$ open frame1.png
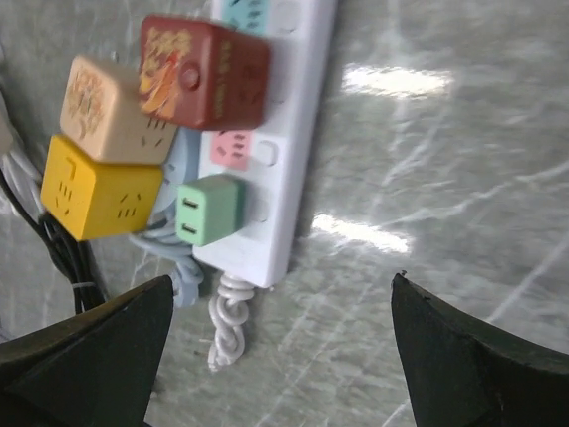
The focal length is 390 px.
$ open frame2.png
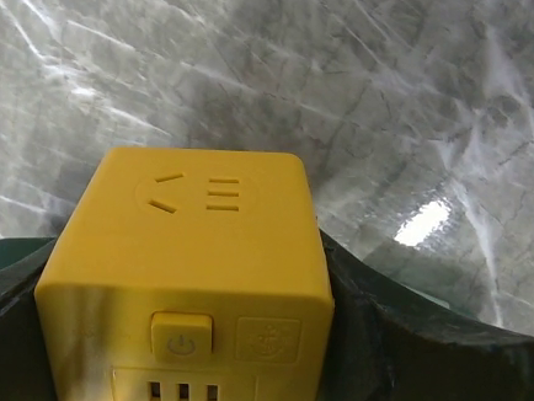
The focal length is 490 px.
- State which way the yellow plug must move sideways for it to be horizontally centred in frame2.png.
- Right.
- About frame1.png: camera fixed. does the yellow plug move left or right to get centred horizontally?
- Right.
